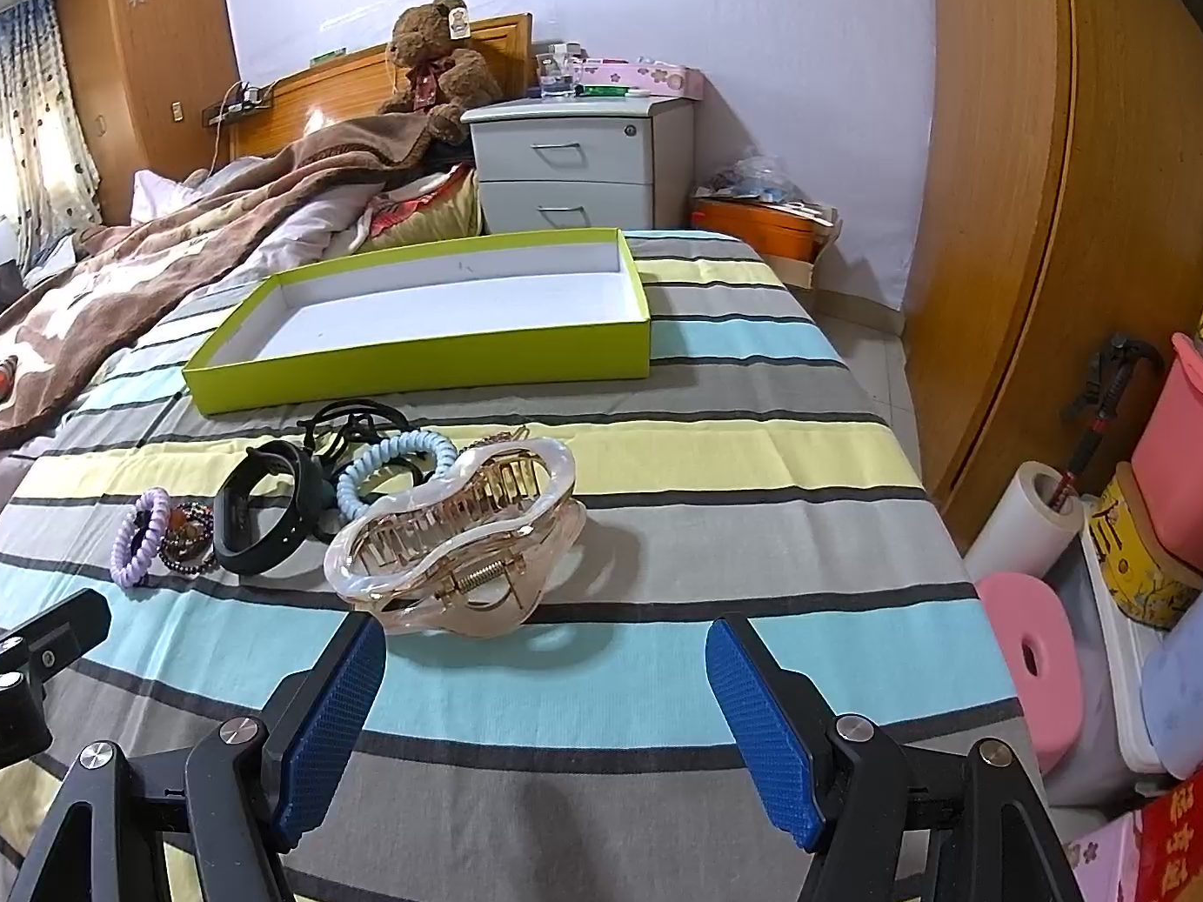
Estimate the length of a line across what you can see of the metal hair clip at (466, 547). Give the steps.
Real size ≈ 5.6 cm
Edge pixels: (430, 482), (512, 628)
Apparent size = √((512 − 430)² + (628 − 482)²) = 167 px
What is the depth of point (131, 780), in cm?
5.8
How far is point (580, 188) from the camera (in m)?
0.962
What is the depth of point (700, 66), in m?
1.011
